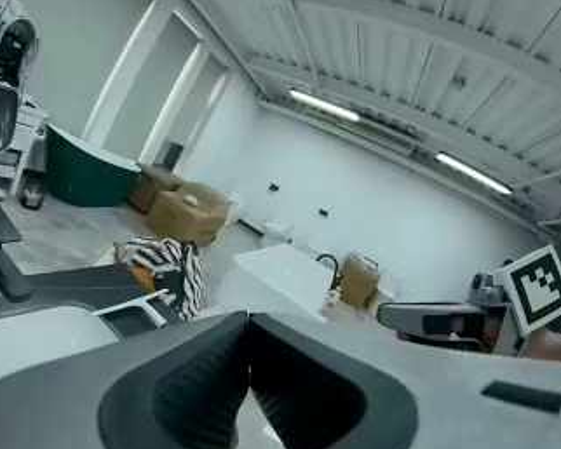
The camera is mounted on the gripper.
Input: Please report the distance between the lens and pixel x=218, y=112.
Output: About 3.98 metres.
Input: How far off is pixel x=98, y=46 from whoever took this picture?
Output: It's roughly 1.94 metres from the lens.
Input: camera to pixel x=351, y=155 distance pls
Output: Its depth is about 4.58 metres.
Input: How far into the scene is pixel x=333, y=18, counting from the camera?
Output: About 2.10 metres.
Input: Can you tell how far pixel x=443, y=113 is from the camera?
Output: It's roughly 2.88 metres from the lens.
